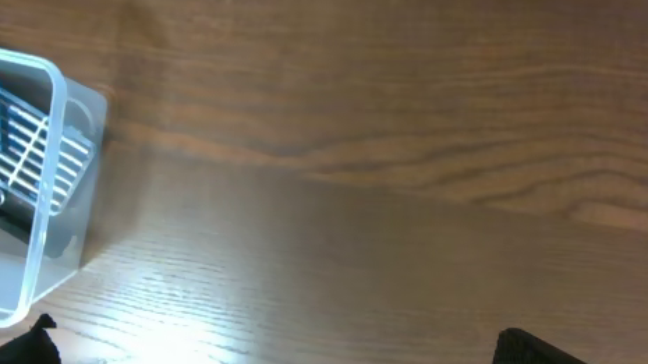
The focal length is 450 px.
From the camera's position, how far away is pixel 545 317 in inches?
15.36

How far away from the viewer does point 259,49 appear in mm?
374

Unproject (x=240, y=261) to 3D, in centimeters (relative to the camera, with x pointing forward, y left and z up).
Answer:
(38.0, 7.2, -6.8)

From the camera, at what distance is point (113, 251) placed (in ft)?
1.235

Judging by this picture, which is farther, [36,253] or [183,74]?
[183,74]

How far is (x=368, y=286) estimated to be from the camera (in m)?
0.385

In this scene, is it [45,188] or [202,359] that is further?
[202,359]

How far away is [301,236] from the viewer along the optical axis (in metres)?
0.381

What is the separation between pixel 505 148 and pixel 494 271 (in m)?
0.101

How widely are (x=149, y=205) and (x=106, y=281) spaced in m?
0.079

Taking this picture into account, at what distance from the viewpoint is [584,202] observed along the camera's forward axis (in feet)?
1.270

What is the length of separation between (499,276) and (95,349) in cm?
35.6

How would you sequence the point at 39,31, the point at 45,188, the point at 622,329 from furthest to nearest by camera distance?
the point at 622,329 > the point at 39,31 > the point at 45,188

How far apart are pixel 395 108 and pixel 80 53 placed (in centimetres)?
27.0

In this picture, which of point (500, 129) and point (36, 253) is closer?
point (36, 253)

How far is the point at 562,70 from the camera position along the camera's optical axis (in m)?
0.382

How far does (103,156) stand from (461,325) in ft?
1.106

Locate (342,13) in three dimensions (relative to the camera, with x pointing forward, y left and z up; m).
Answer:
(0.375, -0.013, 0.136)

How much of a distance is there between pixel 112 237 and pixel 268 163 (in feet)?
0.499

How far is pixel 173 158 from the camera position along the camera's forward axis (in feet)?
1.230

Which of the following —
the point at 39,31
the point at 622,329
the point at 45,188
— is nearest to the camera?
the point at 45,188

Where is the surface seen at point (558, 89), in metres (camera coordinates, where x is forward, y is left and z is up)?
(0.383, -0.183, 0.072)

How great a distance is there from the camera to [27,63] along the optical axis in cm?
27.1
